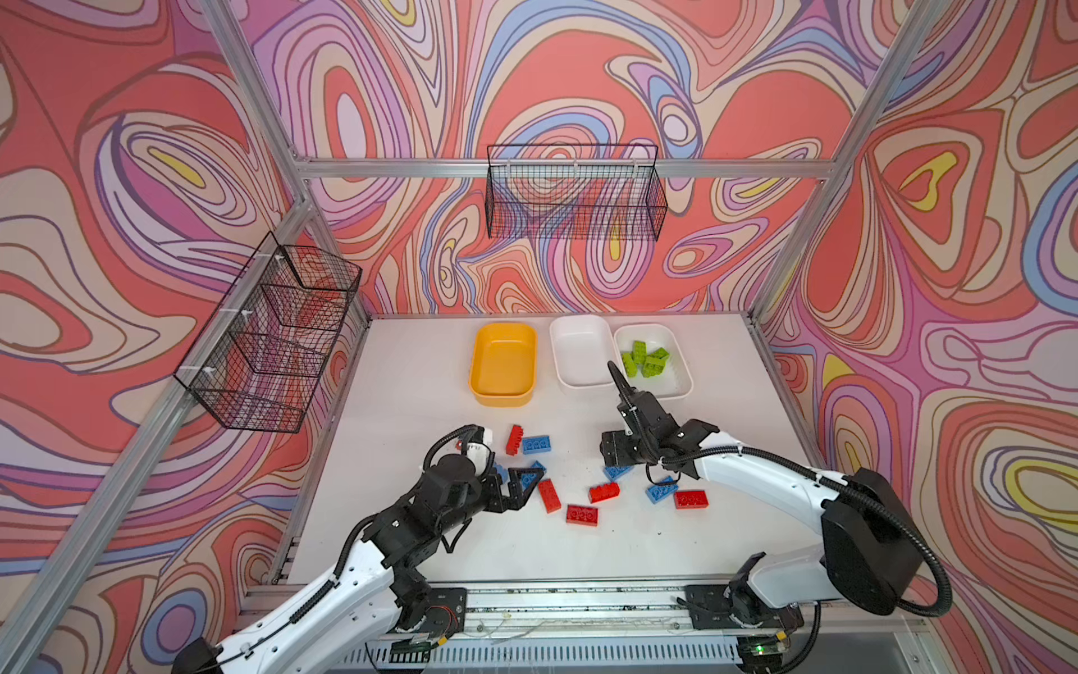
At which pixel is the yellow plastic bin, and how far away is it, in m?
(503, 372), 1.095 m
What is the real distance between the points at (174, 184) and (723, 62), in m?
0.988
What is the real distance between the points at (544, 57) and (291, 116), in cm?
53.7
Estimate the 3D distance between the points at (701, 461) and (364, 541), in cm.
47.3
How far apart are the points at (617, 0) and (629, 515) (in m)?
0.987
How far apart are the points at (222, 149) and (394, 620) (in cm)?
84.8
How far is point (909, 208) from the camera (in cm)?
75.8
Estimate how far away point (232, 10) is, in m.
0.722
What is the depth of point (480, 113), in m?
0.874
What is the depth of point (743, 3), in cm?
74.5
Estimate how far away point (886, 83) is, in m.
0.794
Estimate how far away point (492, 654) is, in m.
0.706
